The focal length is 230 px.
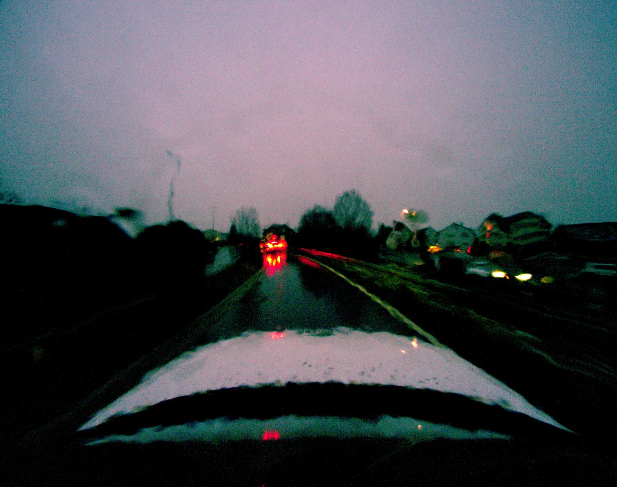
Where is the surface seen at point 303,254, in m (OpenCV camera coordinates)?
(-1.14, 1.45, 27.68)

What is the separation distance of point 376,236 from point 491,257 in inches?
784

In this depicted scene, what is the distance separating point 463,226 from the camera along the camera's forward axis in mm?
75256

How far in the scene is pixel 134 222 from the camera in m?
16.0

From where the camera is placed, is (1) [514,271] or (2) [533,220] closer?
(1) [514,271]

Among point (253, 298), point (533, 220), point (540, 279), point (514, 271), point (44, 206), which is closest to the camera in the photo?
point (253, 298)

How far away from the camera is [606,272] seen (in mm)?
19578

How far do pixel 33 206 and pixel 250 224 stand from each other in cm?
965

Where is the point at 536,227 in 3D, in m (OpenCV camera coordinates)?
(69.75, -4.57, 72.11)

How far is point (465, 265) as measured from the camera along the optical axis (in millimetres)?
23132

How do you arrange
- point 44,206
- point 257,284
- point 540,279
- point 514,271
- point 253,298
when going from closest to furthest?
1. point 253,298
2. point 257,284
3. point 44,206
4. point 540,279
5. point 514,271

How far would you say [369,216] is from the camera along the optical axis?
913 inches

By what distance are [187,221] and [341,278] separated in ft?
21.6

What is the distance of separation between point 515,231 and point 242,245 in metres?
91.5

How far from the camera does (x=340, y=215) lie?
75.1ft

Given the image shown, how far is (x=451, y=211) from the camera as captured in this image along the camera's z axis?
6610 millimetres

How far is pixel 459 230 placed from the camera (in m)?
75.9

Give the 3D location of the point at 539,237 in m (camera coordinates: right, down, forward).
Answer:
(71.81, -1.52, 73.20)

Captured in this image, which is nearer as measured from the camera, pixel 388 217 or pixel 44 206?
pixel 388 217

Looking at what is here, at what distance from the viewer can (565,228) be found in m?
68.5

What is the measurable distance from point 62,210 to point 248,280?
10854 mm

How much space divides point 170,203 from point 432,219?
1744cm
